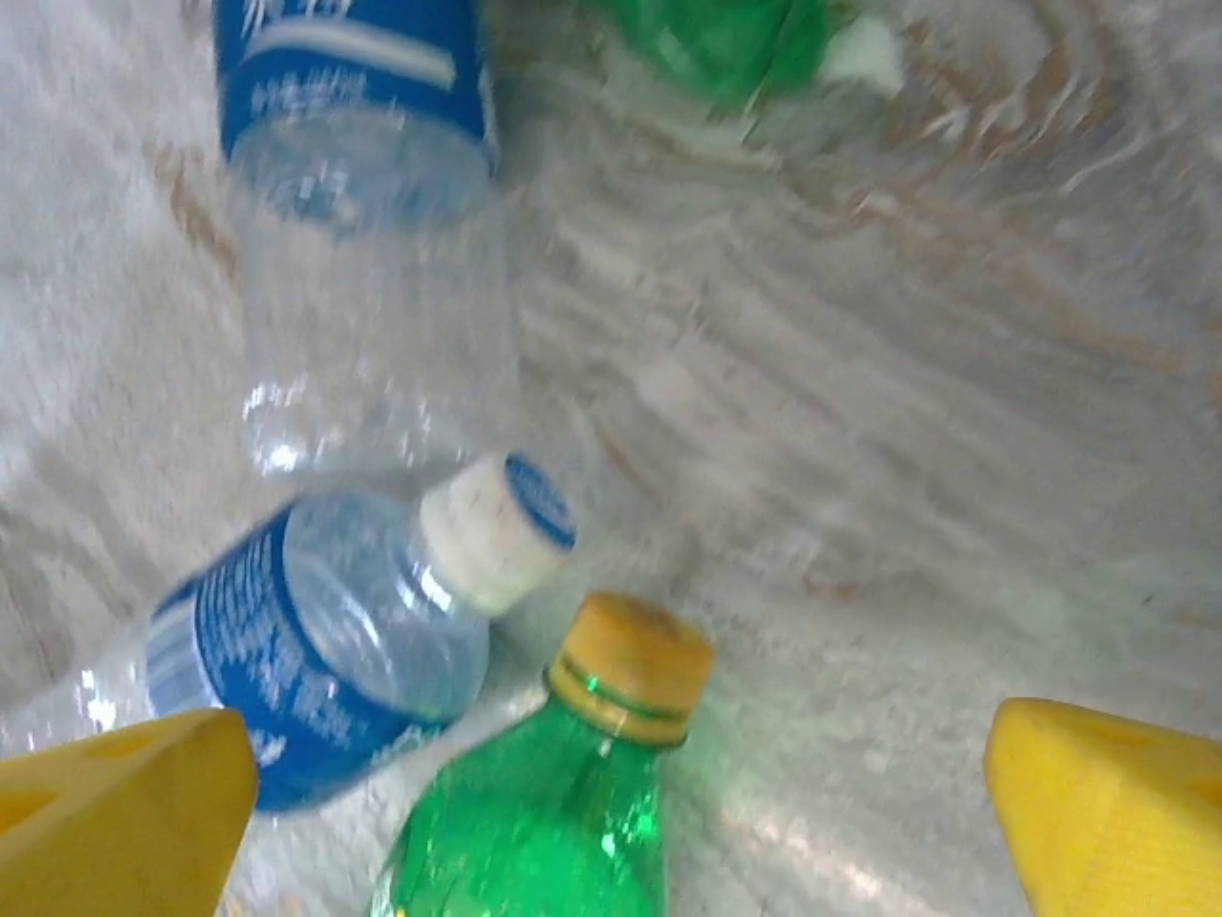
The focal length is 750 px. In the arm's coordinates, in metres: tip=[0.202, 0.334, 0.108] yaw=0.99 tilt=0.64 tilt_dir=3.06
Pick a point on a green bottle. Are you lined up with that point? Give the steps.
Green bottle: pixel (537, 826)
Going straight down, the gripper lands at: (719, 667)
Gap right in the image ≈ -0.033 m
Gap up in the image ≈ -0.029 m
Image right, in the arm's axes = (cos(yaw), sin(yaw)) = (cos(0.99), sin(0.99)) = (0.549, 0.836)
Image up, in the arm's axes = (-sin(yaw), cos(yaw)) = (-0.836, 0.549)
Move = gap right × image right + gap up × image up = -0.033 × (0.549, 0.836) + (-0.029) × (-0.836, 0.549) = (0.006, -0.044) m
New position = tip + move = (0.202, 0.334) + (0.006, -0.044) = (0.208, 0.290) m
Length of the move = √(0.006² + (-0.044)²) = 0.044 m
Lined up (within 0.02 m)? 0.044 ≥ 0.02, so no
